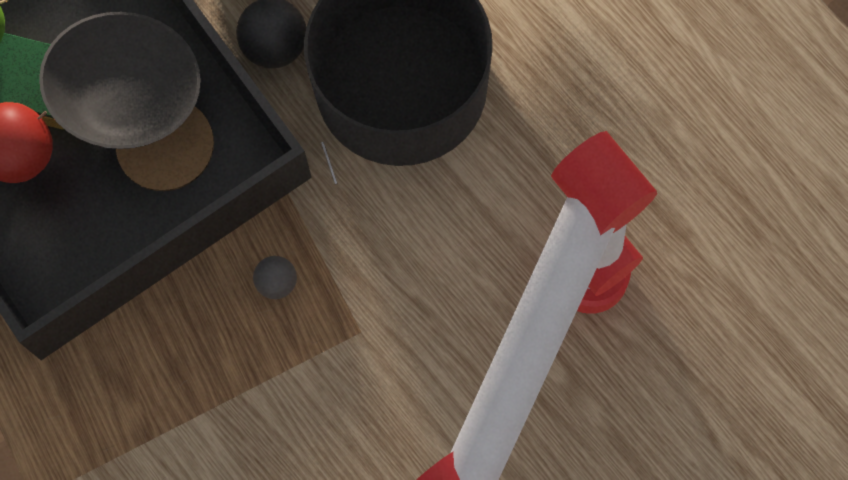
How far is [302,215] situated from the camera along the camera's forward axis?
4.817ft

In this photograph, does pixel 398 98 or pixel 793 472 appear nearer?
pixel 793 472

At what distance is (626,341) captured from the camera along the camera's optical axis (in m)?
1.429

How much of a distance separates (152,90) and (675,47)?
500 millimetres

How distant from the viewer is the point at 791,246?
4.764 ft

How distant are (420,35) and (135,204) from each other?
1.036ft

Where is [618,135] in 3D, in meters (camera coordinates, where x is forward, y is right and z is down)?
(1.485, 0.184, -0.099)

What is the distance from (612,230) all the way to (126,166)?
0.536m

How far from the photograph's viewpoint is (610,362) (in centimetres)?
142.4

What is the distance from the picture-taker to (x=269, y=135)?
58.57 inches

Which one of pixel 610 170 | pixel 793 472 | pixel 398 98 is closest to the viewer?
pixel 610 170

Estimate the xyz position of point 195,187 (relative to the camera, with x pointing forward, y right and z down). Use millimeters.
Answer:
(1474, -214, -49)

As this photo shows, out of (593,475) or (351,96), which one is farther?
(351,96)

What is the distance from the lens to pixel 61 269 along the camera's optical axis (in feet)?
4.770

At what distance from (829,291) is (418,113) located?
0.415m

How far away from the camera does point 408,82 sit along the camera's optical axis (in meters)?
1.500

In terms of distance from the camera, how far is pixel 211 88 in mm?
1502

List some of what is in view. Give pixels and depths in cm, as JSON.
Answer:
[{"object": "ball", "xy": [275, 277], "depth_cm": 141.1}]
